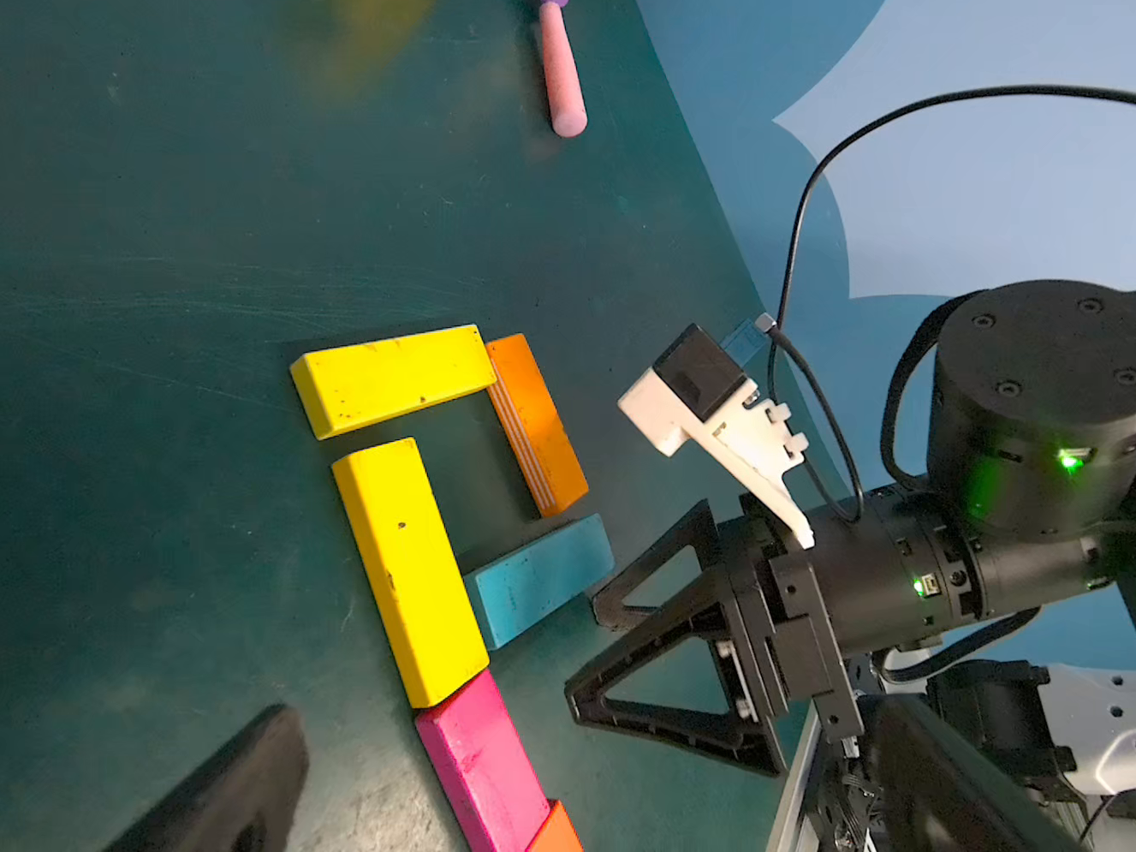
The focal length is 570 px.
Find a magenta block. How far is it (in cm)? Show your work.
Pixel: (472, 739)
Endpoints: (443, 787), (524, 751)
Size in pixels = √((524 − 443)² + (787 − 751)²) = 89 px
Physical size ≈ 3.1 cm
Distance = focal length × physical size / size in pixels = 570 × 3.1 / 89 = 19.9 cm
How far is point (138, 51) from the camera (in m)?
0.202
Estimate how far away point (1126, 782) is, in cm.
34.5
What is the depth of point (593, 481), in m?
0.321
